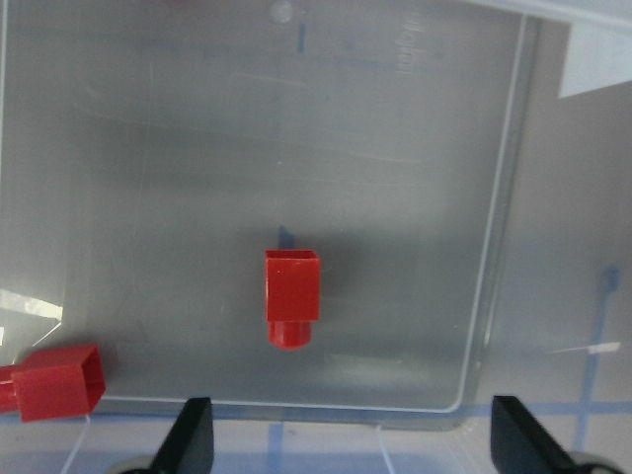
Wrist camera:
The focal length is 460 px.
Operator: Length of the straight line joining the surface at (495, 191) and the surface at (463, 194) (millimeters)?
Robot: 23 millimeters
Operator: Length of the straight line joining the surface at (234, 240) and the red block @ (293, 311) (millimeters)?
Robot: 63 millimeters
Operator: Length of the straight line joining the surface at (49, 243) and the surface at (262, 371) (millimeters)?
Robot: 153 millimeters
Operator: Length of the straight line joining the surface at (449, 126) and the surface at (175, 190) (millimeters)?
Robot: 180 millimeters
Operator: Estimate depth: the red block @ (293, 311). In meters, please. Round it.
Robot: 0.26 meters
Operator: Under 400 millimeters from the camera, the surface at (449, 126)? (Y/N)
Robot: Y
